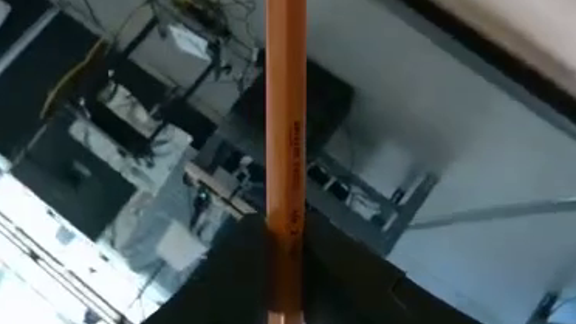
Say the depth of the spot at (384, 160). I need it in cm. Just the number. 343
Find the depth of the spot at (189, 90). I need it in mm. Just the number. 3442
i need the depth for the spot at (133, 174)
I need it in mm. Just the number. 3152
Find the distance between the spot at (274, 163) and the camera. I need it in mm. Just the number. 91
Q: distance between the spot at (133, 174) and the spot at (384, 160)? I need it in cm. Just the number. 165
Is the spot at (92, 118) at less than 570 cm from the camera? Yes.
